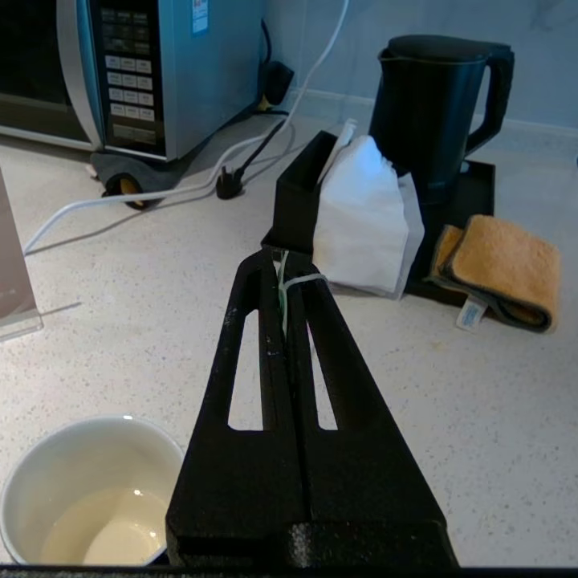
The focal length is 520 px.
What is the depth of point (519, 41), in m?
0.763
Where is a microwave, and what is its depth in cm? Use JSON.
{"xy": [90, 75], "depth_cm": 64.1}
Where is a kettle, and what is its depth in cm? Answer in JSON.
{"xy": [433, 65], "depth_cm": 57.5}
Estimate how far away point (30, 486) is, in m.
0.260
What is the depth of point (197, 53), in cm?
67.4
